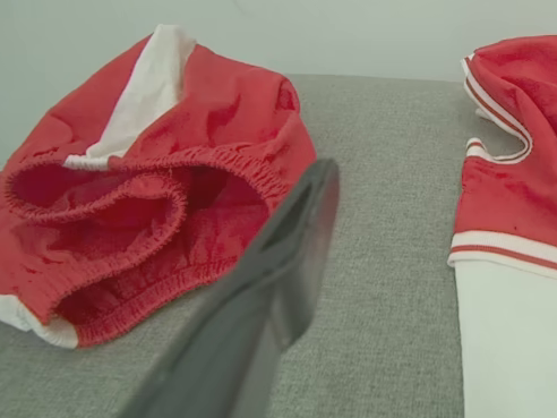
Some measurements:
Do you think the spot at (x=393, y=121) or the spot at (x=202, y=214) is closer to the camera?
the spot at (x=202, y=214)
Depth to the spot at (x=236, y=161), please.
28.2 centimetres
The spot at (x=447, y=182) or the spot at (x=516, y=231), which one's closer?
the spot at (x=516, y=231)
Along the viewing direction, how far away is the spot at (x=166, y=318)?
28.2 centimetres
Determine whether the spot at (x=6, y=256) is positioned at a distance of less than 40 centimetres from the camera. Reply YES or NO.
YES
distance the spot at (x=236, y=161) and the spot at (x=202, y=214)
4.7 centimetres
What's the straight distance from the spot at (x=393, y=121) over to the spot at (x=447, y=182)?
9.5 centimetres
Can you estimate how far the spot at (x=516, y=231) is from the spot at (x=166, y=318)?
17.0 centimetres
